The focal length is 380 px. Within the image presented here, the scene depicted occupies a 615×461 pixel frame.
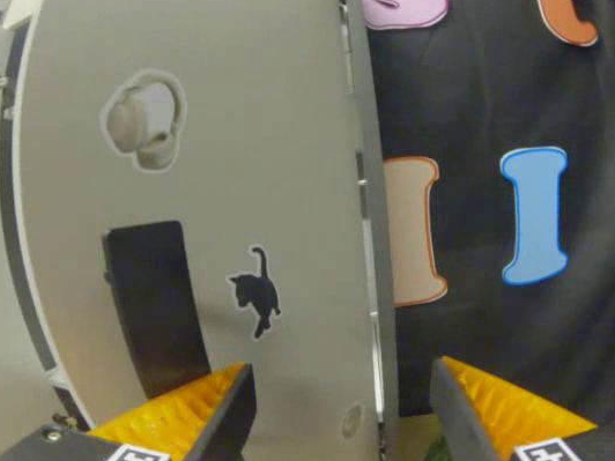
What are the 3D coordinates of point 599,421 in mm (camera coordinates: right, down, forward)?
(828, 657, 692)

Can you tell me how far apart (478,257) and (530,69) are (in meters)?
0.446

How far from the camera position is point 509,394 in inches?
3.97

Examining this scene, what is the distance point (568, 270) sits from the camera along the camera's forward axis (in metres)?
0.641

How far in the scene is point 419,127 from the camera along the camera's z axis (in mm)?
631

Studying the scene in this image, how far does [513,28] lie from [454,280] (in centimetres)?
60.6

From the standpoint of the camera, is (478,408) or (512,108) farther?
(512,108)

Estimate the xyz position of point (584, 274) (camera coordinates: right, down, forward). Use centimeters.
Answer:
(58.9, 11.6, 63.3)

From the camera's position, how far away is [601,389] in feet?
2.222

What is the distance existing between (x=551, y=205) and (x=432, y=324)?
1.206ft

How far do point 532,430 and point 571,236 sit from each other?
73.0 cm

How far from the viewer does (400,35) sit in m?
0.598

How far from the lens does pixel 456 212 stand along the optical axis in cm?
65.7

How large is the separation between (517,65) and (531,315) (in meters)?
0.595

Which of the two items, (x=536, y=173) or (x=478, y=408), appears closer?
(x=478, y=408)

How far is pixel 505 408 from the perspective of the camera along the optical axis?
9.4 centimetres

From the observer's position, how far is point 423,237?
26.55 inches

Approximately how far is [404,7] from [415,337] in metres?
0.761

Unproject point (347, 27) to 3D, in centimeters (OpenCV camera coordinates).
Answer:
(3.3, -21.0, 29.0)

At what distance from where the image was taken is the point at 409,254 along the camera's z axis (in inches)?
26.91
